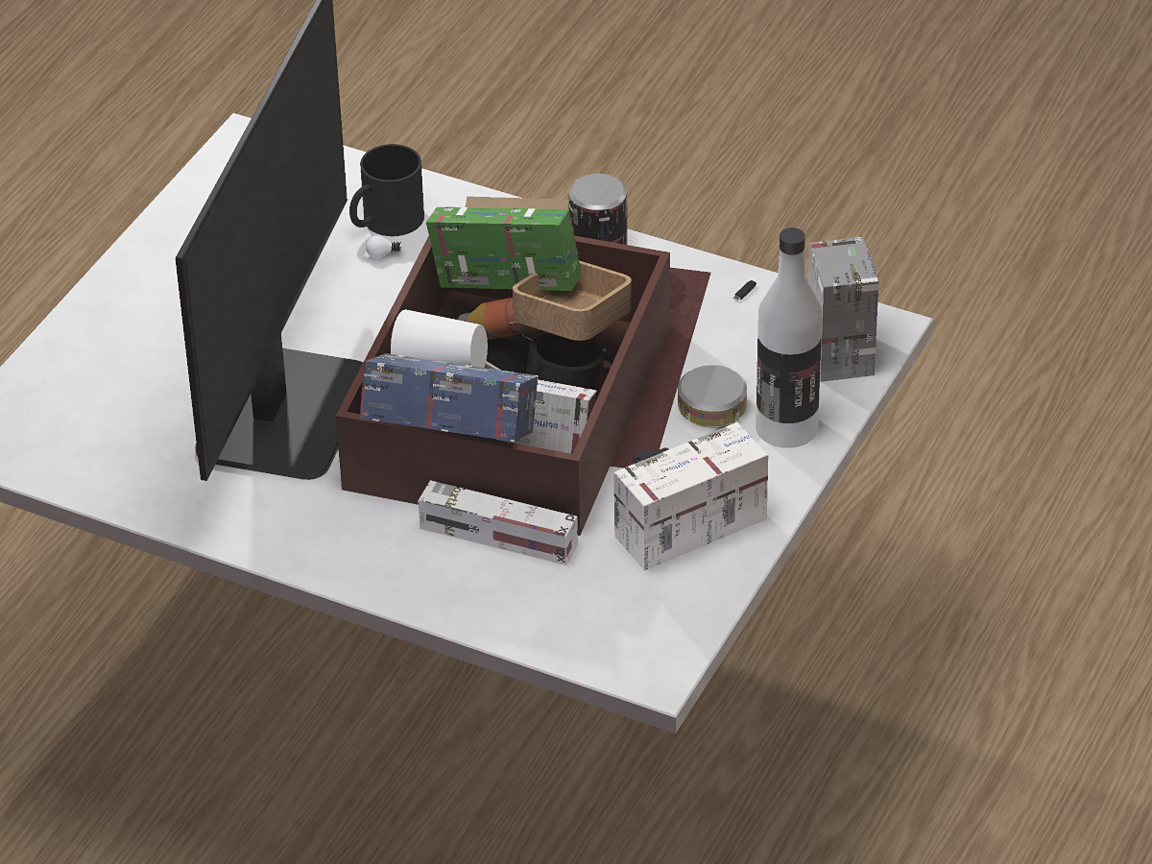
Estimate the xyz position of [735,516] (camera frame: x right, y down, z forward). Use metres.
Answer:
(0.189, 0.099, 4.393)

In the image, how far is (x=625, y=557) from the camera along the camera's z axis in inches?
172.56

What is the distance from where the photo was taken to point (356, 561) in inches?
172.68

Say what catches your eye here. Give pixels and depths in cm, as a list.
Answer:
- tray (575,306): 457.8 cm

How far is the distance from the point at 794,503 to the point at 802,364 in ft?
0.549

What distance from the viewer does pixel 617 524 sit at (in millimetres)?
4387

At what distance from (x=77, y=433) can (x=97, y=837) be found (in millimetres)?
639

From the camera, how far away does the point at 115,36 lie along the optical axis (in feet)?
20.534

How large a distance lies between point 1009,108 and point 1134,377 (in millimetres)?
683

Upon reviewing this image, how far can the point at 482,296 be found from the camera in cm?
474.1

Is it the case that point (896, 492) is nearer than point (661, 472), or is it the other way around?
point (661, 472)

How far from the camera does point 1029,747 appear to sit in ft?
16.420

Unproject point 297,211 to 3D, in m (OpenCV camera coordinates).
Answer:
(-0.336, -0.266, 4.480)

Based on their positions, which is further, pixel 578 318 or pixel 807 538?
pixel 807 538

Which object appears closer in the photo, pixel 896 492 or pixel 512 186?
pixel 896 492

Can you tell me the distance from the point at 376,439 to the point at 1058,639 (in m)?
1.210

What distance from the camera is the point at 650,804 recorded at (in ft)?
16.207

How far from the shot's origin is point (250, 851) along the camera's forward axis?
4.890m
